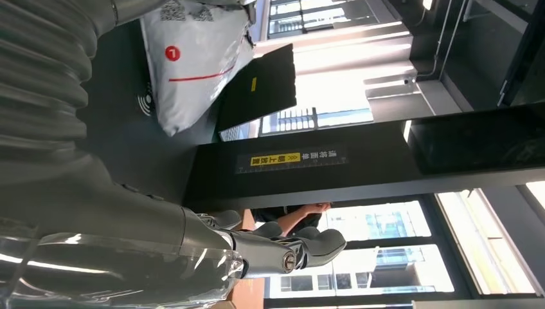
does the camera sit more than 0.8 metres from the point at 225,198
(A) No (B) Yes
(A) No
